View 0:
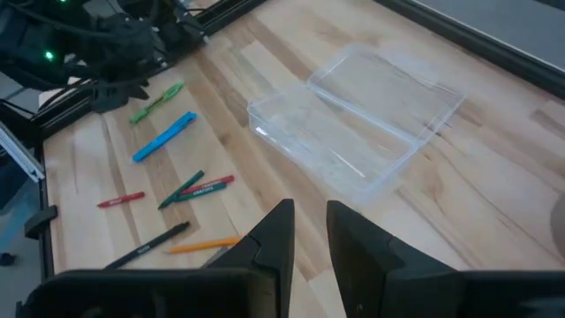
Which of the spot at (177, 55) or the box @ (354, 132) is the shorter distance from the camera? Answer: the box @ (354, 132)
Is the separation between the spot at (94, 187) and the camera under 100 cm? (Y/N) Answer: Y
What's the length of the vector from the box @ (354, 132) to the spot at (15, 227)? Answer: approximately 61.1 cm
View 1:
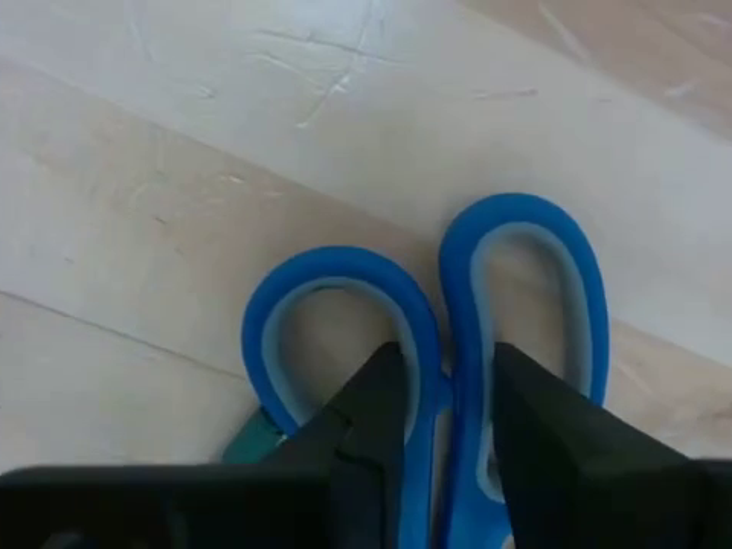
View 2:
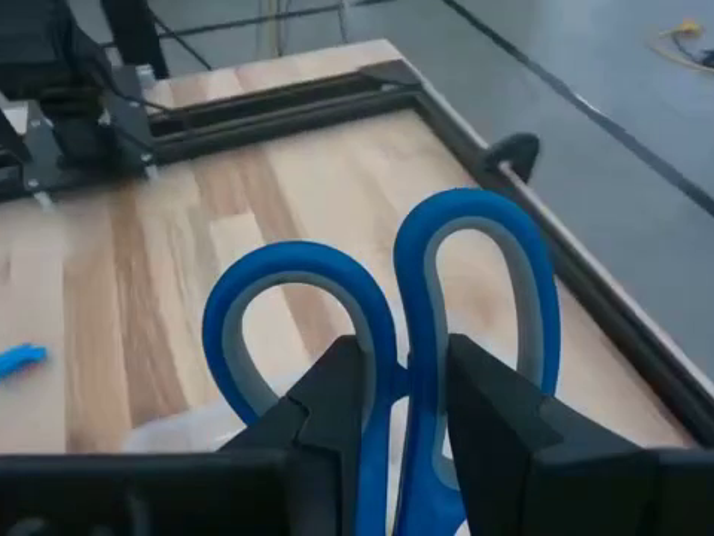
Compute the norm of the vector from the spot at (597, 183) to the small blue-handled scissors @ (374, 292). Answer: approximately 195.1 cm
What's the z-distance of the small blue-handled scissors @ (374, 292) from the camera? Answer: approximately 9.8 cm
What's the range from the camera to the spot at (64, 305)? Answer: approximately 39.8 cm
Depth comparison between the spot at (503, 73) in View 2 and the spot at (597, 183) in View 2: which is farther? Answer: the spot at (503, 73) in View 2
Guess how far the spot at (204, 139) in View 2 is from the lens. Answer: approximately 52.7 cm
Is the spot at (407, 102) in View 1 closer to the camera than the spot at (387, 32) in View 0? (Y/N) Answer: Y
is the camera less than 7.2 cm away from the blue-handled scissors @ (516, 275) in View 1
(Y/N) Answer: N
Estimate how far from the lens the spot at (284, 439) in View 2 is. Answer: approximately 6.1 cm
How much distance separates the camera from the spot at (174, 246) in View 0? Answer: approximately 40.5 cm
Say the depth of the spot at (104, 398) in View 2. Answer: approximately 34.5 cm
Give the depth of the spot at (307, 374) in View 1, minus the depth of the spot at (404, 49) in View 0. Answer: -37.7 cm
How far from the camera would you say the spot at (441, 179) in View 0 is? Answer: approximately 35.9 cm
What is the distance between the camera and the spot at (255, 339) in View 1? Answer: approximately 9.7 cm
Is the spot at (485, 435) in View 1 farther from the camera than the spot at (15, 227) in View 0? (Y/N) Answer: N
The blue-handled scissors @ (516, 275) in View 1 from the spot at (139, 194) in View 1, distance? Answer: approximately 7.4 cm
